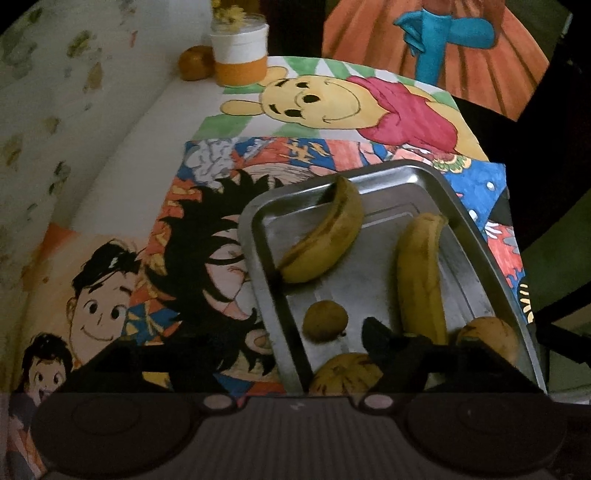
point 120,125 to the shallow stainless-steel tray at 458,271 straight line	16.9 inches
the ribbed yellow-green fruit at 347,373 range from camera	5.6 inches
the shallow stainless-steel tray at 458,271 or the small round brown fruit at 325,320 nearer camera	the small round brown fruit
measured depth of point 120,125	11.0 inches
additional distance point 462,85 beyond point 404,244	12.4 inches
spatial distance the ribbed yellow-green fruit at 347,373 to the small round brown fruit at 325,320	1.8 inches
camera-to-point 398,301 distance	8.0 inches
depth reading for point 92,255	8.4 inches
